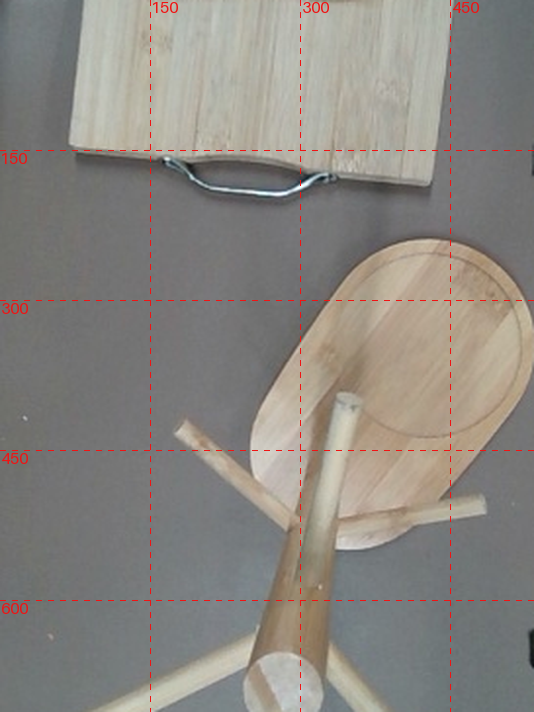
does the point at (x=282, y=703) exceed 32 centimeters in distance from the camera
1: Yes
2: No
2

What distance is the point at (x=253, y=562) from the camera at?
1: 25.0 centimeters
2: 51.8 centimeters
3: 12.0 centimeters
2

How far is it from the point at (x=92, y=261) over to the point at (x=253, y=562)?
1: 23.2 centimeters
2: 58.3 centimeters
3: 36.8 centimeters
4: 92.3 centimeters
1

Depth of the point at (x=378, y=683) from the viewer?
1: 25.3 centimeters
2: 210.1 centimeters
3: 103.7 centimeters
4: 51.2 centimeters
4

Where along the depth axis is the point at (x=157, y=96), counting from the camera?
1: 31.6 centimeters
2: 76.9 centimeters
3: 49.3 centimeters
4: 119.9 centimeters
3

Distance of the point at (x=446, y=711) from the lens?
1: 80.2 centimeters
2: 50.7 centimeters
2

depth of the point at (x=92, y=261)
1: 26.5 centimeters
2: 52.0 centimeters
2

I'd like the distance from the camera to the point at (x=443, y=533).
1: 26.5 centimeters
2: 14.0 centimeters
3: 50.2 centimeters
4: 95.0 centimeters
3

